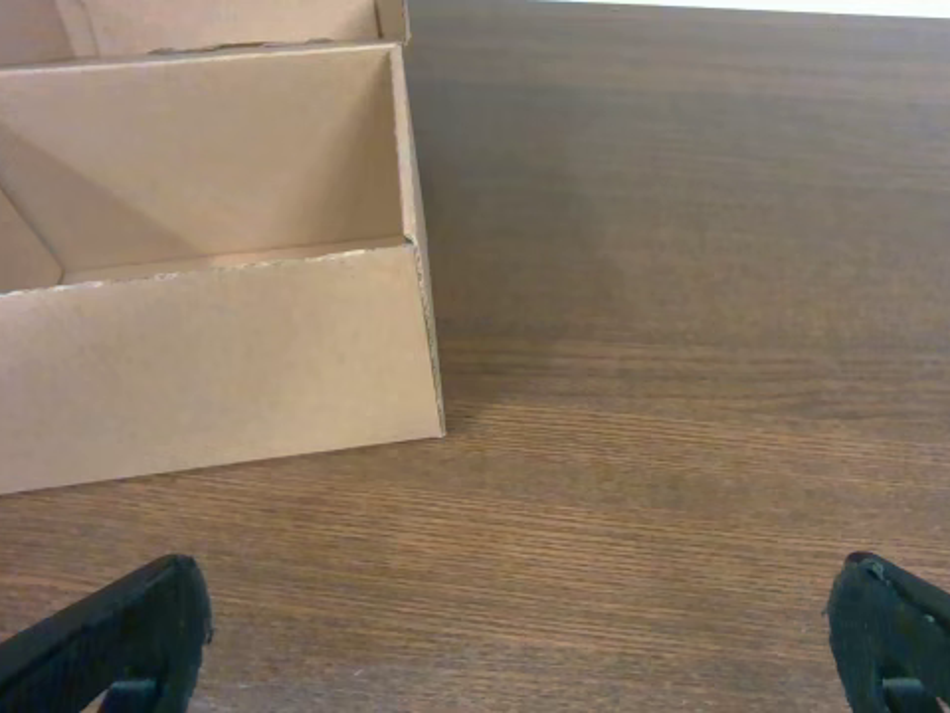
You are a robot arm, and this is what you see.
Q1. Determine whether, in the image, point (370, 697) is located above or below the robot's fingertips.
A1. below

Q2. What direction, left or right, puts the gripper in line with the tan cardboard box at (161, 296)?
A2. left

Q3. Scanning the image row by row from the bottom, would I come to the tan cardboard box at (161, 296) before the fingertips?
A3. no

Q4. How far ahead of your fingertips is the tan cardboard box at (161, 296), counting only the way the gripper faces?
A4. 10.3 centimetres

